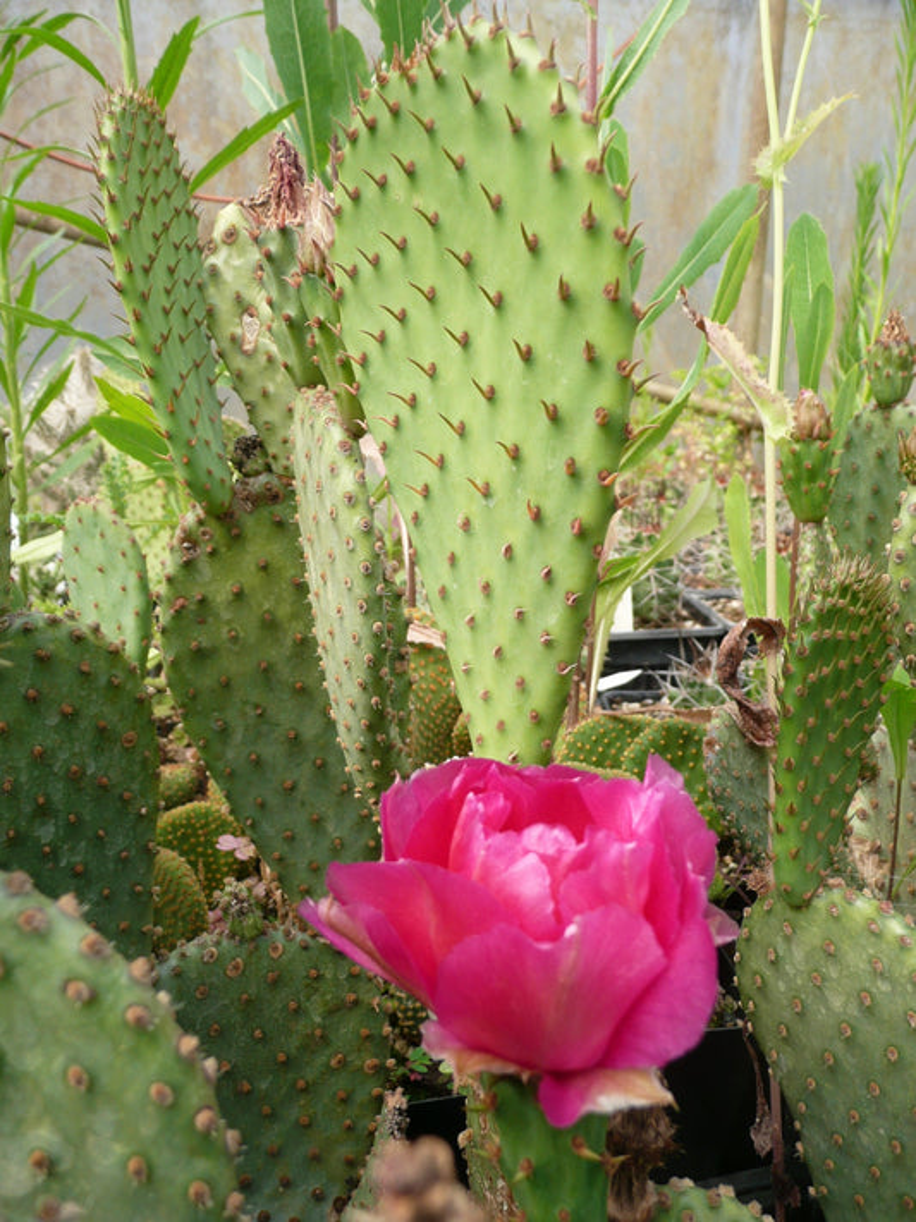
1. Compute the depth of the pink cactus flower in camera coordinates.
27.9cm.
2. Report the depth value at the pink petal at [547, 990].
27.1cm.
3. Is the flat cactus segment at [492, 356] less than 67cm from the camera? Reply YES or NO.
YES.
4. From the pink petal at [547, 990], how far is the pink cactus flower at [540, 923]?
1.2cm.
5. Tell me how far into the scene the point at [188, 985] sits, measured from the camera.
41.9cm.
